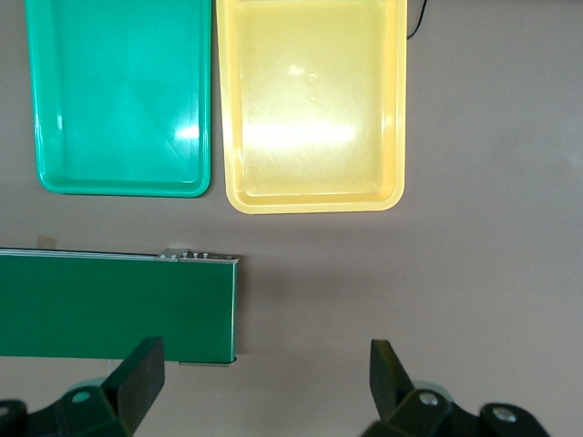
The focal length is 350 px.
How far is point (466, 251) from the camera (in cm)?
56.9
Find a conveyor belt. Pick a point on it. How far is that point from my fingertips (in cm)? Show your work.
Where the fingertips would meet: at (270, 348), depth ≈ 16.4 cm
Conveyor belt: at (114, 305), depth ≈ 49.5 cm
Forward = object depth − fingertip depth = 49.5 − 16.4 = 33.1 cm
Right of the fingertips ≈ -24.3 cm
Down from the fingertips ≈ 6.1 cm
Total distance = √(forward² + right² + down²) = √(33.1² + (-24.3)² + 6.1²) = 41.5 cm
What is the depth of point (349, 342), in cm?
58.5
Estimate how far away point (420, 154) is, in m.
0.546
